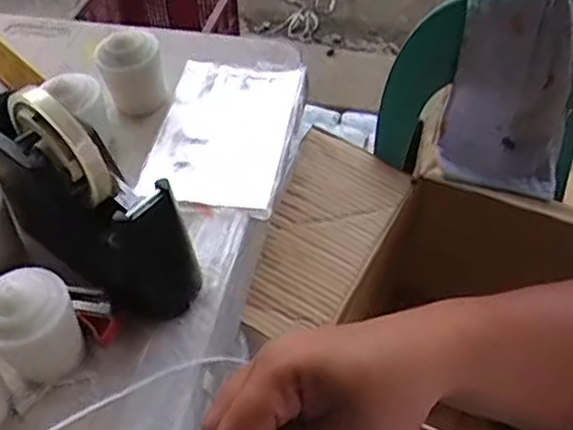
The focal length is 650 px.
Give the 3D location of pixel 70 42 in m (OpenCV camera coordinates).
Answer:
(-0.234, -0.187, 0.706)

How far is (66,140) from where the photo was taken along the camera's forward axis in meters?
0.413

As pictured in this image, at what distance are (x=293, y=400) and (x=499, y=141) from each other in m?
0.561

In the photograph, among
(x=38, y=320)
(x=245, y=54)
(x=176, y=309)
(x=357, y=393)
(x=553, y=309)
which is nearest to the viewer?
(x=357, y=393)

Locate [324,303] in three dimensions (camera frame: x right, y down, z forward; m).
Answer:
(0.035, 0.081, 0.597)

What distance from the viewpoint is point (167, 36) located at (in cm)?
67.7

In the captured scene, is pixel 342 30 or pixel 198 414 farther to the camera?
pixel 342 30

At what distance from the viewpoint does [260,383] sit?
26.8 centimetres

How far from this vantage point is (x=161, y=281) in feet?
1.489

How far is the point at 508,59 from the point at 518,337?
1.642 feet

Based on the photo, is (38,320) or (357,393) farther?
(38,320)

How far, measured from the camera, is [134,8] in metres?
1.766

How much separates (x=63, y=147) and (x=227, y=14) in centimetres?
137.7

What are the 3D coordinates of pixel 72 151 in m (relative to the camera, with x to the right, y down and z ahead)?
(-0.136, -0.040, 0.415)

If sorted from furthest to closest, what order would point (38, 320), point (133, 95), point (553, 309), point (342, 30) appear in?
1. point (342, 30)
2. point (133, 95)
3. point (38, 320)
4. point (553, 309)

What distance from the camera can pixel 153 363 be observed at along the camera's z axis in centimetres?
43.8

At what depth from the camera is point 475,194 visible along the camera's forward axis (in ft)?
2.219

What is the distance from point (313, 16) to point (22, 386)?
1.833 meters

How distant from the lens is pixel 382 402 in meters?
0.274

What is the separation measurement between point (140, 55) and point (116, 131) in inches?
2.98

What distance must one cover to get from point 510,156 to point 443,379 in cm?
51.6

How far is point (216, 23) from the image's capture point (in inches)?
67.01

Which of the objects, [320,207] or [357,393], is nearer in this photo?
[357,393]
